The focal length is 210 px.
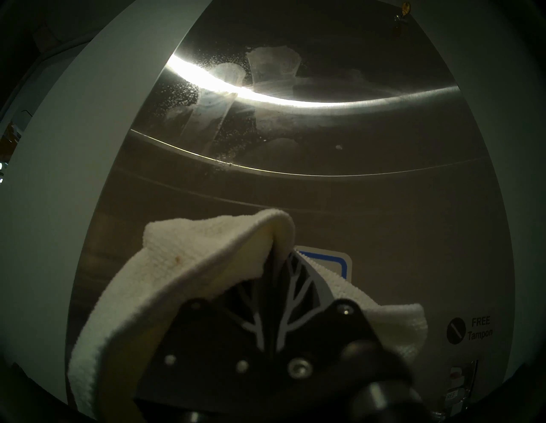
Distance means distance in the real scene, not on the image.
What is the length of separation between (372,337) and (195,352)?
5.3cm

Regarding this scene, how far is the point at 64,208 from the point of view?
184 millimetres

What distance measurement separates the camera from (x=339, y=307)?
2.90 inches

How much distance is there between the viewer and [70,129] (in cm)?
21.7

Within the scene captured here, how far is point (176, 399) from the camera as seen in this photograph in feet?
0.137

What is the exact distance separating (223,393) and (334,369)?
1.15 inches

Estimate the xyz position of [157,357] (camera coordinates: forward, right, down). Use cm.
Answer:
(5.2, -3.2, 4.3)

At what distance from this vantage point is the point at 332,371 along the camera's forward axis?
0.160 ft

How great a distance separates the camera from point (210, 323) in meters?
0.065

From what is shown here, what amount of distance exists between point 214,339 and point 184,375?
0.013 m

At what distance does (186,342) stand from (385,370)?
56 millimetres

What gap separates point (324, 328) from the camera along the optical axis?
2.61 inches

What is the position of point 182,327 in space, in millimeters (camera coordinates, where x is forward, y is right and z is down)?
(63, -28, 38)

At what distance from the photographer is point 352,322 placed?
66 mm

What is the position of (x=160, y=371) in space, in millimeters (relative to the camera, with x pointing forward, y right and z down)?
(48, -30, 44)

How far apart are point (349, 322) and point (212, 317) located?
4.6 centimetres

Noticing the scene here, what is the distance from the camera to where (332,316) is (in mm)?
71
